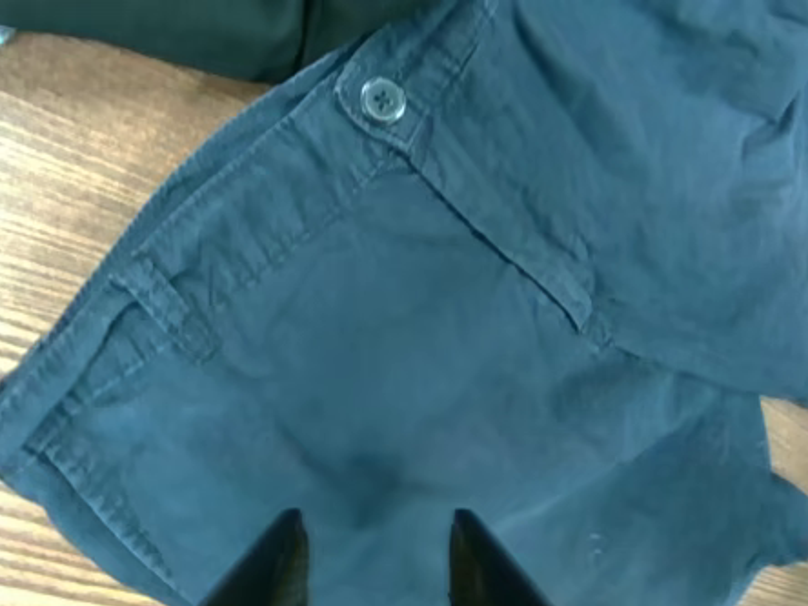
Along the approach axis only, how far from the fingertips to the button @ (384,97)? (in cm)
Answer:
17.4 centimetres
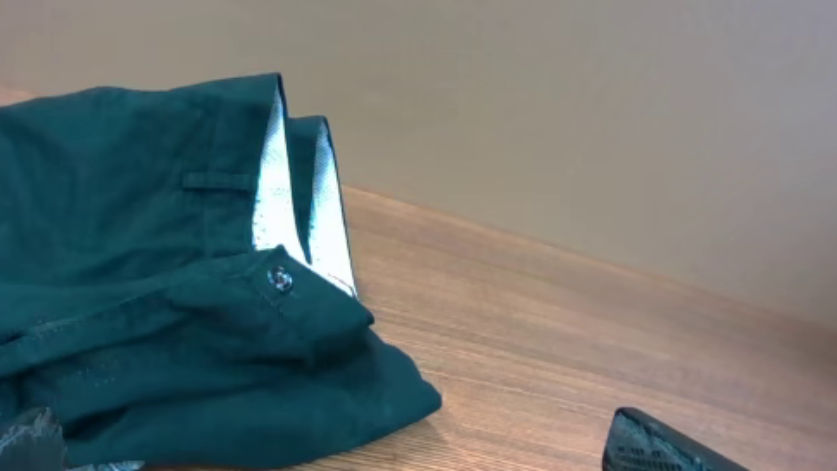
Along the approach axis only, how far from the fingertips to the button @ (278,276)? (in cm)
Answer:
18.8 centimetres
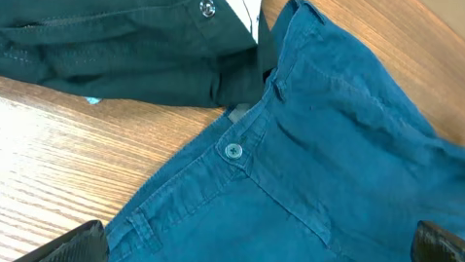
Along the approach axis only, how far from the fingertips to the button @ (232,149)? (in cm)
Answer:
22.0 centimetres
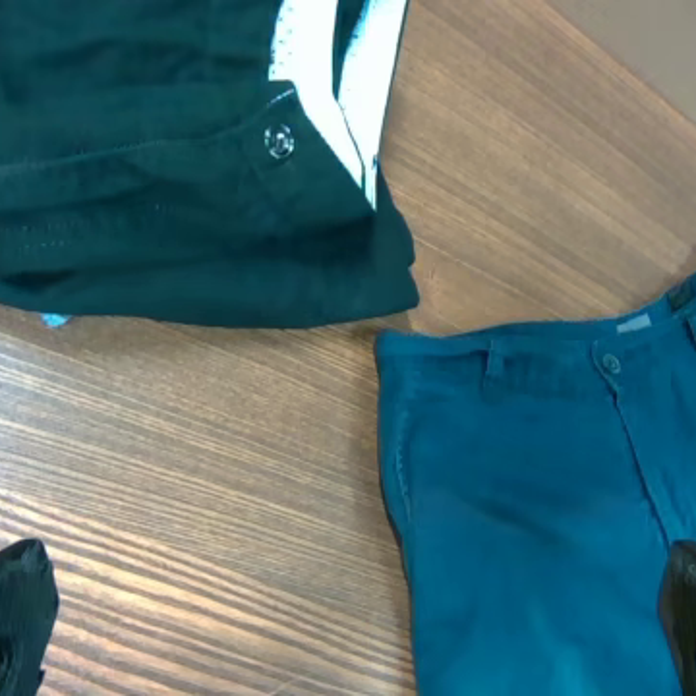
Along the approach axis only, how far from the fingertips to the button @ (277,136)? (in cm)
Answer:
21.8 centimetres
